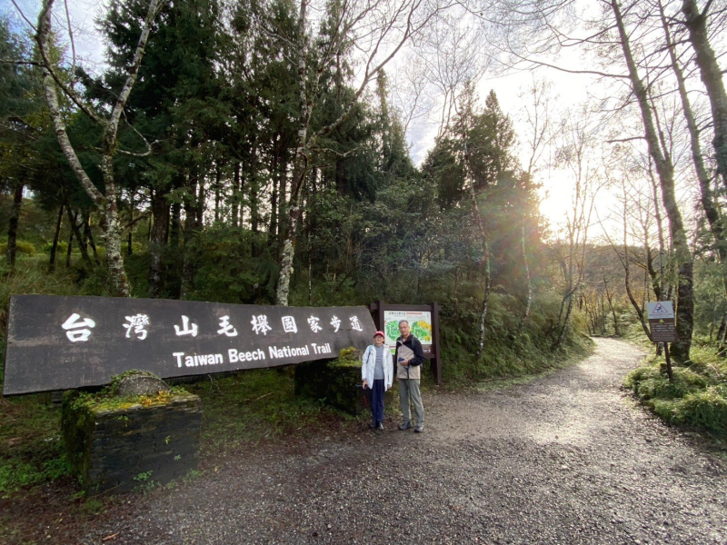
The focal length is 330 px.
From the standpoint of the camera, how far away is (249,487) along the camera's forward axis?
3.51 m

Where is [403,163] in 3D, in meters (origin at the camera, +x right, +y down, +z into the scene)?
(1.76, -4.73, 14.52)

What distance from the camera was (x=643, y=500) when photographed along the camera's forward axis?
3.42m

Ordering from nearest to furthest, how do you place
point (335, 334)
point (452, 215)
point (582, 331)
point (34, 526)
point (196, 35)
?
1. point (34, 526)
2. point (335, 334)
3. point (196, 35)
4. point (452, 215)
5. point (582, 331)

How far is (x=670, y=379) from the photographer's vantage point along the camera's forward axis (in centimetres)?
680

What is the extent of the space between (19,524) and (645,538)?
5.21 metres

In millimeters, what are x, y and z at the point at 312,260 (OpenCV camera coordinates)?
(-1810, -433, 11742)

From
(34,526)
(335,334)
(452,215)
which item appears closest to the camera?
(34,526)

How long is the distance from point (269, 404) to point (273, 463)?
7.61ft

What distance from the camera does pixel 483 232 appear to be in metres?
11.3

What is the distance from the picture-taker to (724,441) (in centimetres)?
496

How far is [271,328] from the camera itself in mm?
5621

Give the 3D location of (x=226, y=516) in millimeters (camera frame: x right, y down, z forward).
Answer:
(-1226, 2188, 2986)

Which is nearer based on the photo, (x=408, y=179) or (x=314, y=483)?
(x=314, y=483)

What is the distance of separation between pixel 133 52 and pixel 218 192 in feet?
17.5

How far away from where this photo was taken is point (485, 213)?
1252 centimetres

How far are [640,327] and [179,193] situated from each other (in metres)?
27.7

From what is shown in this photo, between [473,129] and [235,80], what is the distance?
818 centimetres

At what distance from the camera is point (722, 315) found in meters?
8.96

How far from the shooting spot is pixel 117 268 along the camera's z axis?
19.1ft

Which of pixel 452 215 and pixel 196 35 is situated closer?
pixel 196 35

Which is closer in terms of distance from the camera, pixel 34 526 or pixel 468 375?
pixel 34 526

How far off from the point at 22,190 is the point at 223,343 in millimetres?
15630
